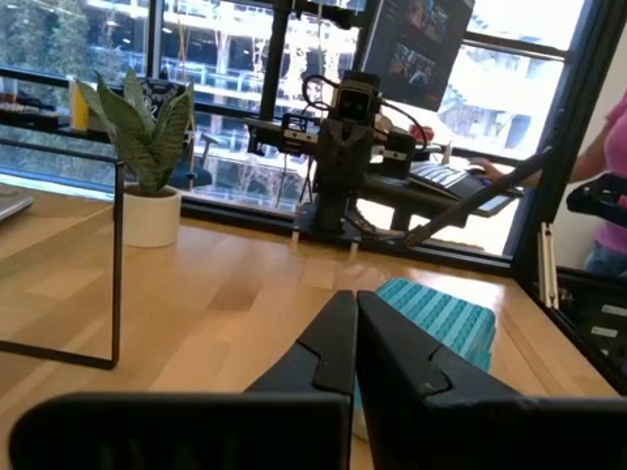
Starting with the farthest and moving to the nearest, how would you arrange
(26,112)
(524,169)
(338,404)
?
1. (26,112)
2. (524,169)
3. (338,404)

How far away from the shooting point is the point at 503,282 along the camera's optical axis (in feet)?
2.413

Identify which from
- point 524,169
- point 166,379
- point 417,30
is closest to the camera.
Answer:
point 166,379

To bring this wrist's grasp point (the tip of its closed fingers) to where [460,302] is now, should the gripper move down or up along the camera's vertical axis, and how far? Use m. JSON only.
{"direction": "down", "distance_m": 0.050}

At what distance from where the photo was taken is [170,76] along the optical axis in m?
2.766

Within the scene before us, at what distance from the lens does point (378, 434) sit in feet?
0.262

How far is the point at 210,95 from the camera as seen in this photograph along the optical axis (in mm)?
2861

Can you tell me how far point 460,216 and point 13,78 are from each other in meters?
2.787

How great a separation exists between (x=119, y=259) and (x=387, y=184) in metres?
0.788

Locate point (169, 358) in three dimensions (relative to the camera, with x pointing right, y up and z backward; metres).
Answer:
(-0.131, -0.112, -0.382)

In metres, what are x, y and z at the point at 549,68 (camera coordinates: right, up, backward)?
(1.582, 1.118, -2.815)

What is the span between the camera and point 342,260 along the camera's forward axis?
702mm

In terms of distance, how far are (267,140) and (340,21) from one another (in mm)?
413

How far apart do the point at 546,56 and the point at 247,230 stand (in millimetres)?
2877

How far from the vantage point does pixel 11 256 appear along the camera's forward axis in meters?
0.215

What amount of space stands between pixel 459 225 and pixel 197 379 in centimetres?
55.6

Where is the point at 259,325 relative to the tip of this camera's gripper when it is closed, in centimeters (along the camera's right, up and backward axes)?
(-7.0, -7.9, -35.4)

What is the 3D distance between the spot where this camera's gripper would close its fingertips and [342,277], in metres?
0.527

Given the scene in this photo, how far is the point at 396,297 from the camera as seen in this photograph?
1.401 feet

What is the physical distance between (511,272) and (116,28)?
9.051 feet

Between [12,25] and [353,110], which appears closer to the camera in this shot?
[353,110]

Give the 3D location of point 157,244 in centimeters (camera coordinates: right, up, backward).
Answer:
(-22.8, -1.4, -61.8)

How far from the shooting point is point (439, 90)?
1276mm

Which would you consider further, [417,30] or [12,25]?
[12,25]

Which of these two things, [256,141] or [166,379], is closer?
[166,379]

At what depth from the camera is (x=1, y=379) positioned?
0.324m

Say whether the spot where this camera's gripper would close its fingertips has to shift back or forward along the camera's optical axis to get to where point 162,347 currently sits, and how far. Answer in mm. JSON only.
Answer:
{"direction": "forward", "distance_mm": 286}
